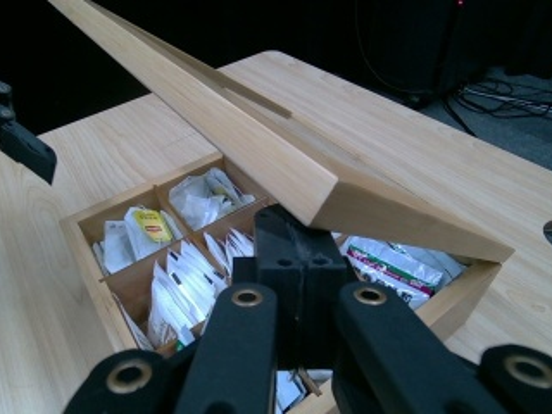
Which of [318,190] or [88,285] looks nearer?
[318,190]

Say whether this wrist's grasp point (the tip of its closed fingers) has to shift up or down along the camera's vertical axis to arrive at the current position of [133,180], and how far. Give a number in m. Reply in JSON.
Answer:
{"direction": "up", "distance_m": 0.038}

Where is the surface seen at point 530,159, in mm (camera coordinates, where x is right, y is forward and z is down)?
(1021, 1567, -191)

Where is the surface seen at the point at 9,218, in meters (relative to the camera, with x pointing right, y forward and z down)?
(-0.296, 0.396, 0.012)

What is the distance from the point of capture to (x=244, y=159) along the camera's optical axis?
92 mm

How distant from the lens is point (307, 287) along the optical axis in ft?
0.252

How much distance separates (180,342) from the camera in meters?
0.213

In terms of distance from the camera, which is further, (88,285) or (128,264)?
(128,264)

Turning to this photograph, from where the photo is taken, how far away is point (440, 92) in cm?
181.7

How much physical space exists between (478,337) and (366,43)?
70.08 inches

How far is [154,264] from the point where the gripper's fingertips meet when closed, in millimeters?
179

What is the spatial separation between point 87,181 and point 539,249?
1.567 ft

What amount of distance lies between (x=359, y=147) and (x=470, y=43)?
1683mm

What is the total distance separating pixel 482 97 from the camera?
6.327ft

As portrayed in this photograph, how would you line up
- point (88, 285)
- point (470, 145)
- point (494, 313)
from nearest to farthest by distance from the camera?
point (88, 285) < point (494, 313) < point (470, 145)

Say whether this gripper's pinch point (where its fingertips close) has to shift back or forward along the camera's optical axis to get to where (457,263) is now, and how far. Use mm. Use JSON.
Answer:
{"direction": "forward", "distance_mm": 141}

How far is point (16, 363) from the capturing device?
0.279 m

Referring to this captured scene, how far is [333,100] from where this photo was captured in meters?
0.558

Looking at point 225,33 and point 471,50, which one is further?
point 471,50

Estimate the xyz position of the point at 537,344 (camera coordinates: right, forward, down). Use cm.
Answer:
(19.4, 29.0, 10.2)

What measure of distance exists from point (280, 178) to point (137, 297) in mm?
225

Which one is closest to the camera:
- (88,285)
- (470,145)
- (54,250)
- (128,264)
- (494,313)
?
(88,285)

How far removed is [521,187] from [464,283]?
239 mm

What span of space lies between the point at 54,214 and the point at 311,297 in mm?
406

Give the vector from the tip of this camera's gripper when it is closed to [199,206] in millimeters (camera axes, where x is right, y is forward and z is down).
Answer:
(-66, 198, -7)

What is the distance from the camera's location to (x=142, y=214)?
0.299 m

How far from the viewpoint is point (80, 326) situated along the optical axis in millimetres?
301
